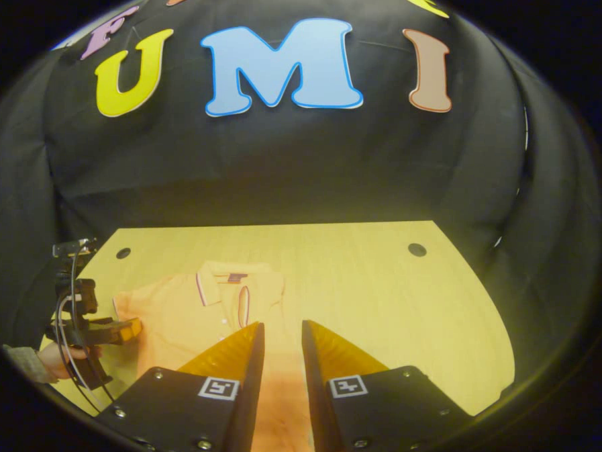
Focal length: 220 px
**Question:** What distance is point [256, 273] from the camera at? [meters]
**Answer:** It's 0.458 metres away.

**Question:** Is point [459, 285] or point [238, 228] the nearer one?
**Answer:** The closer one is point [459, 285].

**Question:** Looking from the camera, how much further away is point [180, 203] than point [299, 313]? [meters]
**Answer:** Roughly 0.199 metres.

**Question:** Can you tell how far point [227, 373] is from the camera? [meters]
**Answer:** It's about 0.078 metres away.

